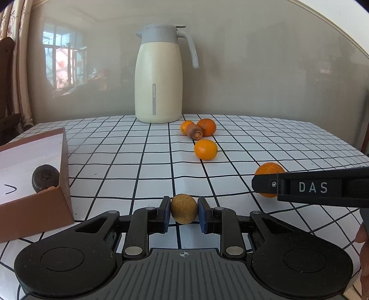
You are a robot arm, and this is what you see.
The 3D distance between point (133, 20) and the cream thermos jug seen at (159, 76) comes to 10.8 in.
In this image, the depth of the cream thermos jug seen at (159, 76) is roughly 15.2 in.
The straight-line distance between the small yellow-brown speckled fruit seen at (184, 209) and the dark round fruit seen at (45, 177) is 6.9 in.
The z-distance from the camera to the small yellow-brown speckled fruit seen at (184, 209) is 5.3 in.
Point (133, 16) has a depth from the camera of 15.9 in.
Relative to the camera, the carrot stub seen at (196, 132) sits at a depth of 13.3 in.
